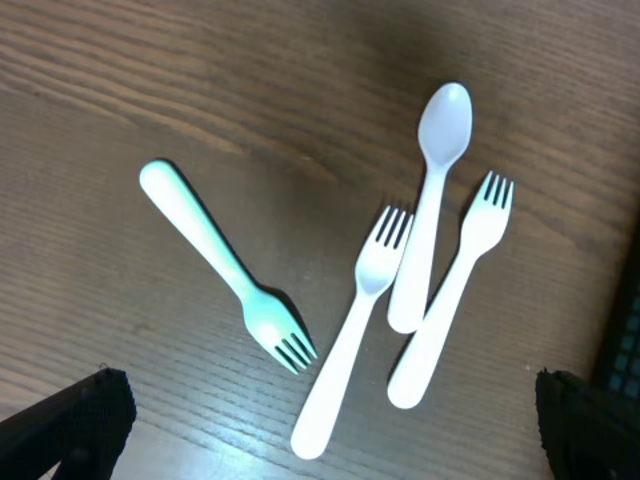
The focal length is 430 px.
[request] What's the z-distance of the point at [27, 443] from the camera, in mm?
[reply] ~69 mm.
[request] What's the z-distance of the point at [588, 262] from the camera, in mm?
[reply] ~276 mm.
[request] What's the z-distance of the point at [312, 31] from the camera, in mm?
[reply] ~286 mm.
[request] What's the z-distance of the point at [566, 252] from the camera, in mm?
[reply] ~277 mm.
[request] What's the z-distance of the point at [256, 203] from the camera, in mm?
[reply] ~275 mm.
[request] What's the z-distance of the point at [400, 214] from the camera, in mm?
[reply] ~275 mm.
